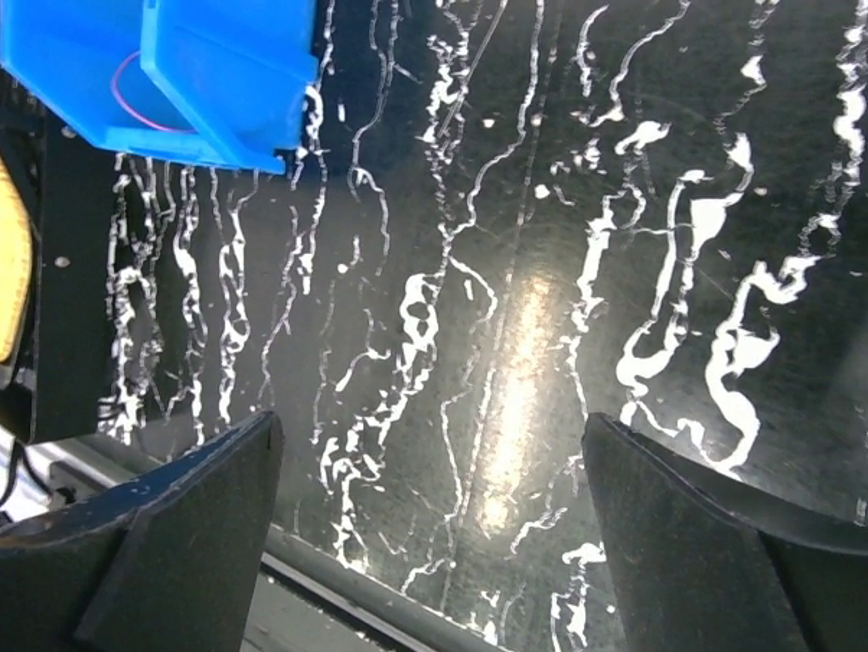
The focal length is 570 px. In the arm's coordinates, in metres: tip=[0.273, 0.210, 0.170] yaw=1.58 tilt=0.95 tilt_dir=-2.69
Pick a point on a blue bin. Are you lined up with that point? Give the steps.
Blue bin: pixel (209, 75)
Spot straight below the gripper: (598, 376)
Offset right in the image ~ -0.179 m
Offset up in the image ~ 0.159 m
Image right, in the arm's axes = (cos(yaw), sin(yaw)) = (cos(1.58), sin(1.58)) = (-0.009, 1.000)
Image up, in the arm's axes = (-sin(yaw), cos(yaw)) = (-1.000, -0.009)
Move = offset right * image right + offset up * image up = -0.179 * (-0.009, 1.000) + 0.159 * (-1.000, -0.009) = (-0.157, -0.180) m
Goal = tip + move = (0.273, 0.210) + (-0.157, -0.180) = (0.116, 0.030) m
Length of the move = sqrt((-0.157)**2 + (-0.180)**2) = 0.239 m
Lined up (within 0.02 m)? 0.239 >= 0.02, so no
